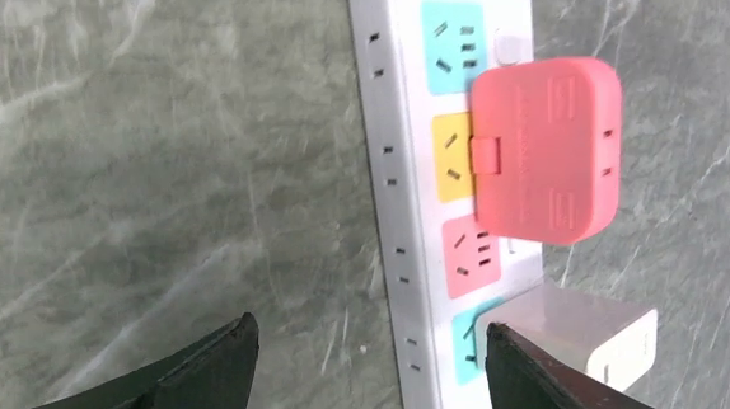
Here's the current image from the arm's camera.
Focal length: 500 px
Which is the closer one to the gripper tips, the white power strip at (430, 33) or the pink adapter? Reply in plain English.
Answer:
The jaws are nearer to one of the white power strip at (430, 33) and the pink adapter, namely the pink adapter.
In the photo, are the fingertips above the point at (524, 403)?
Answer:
Yes.
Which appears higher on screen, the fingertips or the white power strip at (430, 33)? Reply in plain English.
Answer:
In the photo, the white power strip at (430, 33) appears higher than the fingertips.
